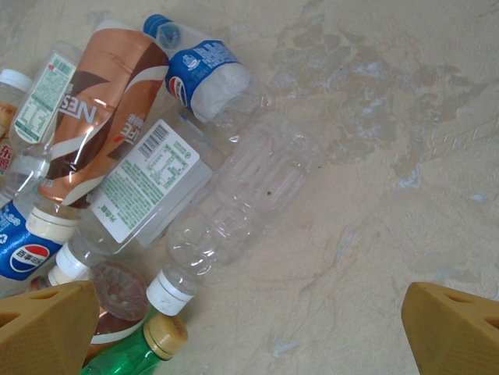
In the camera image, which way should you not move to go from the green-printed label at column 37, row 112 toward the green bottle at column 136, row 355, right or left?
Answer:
Left
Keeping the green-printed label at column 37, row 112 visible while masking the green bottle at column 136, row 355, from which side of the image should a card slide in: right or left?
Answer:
Right
